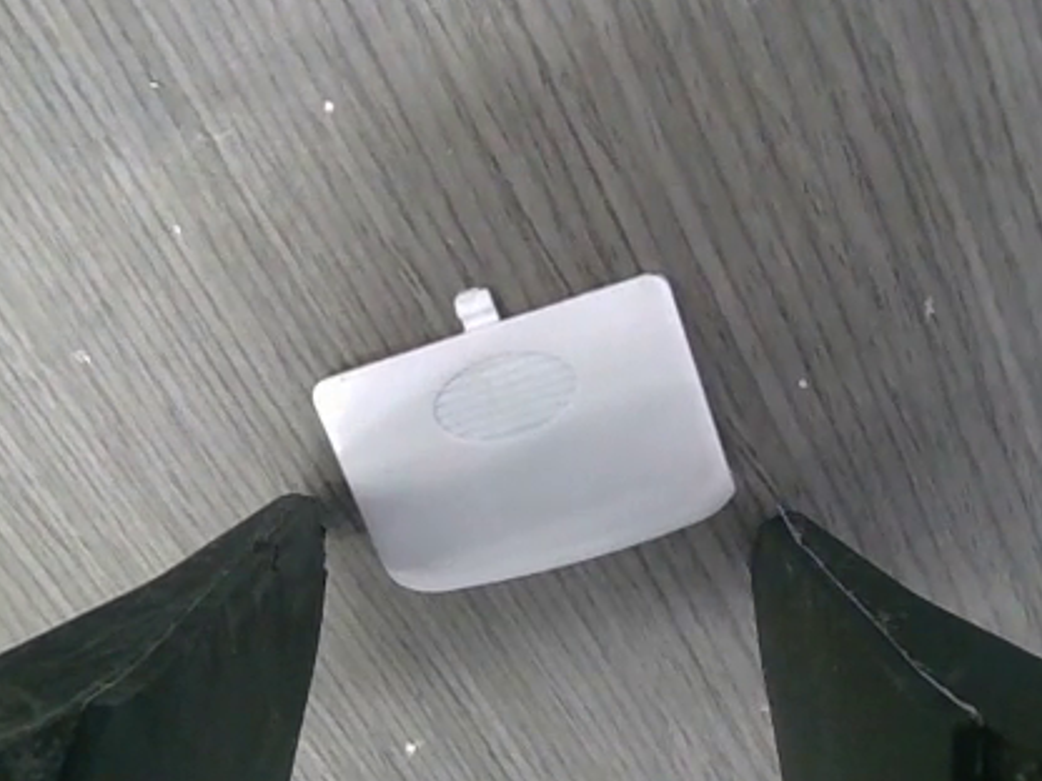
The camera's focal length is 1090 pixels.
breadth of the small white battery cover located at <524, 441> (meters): 0.050
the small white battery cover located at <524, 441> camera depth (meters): 0.147
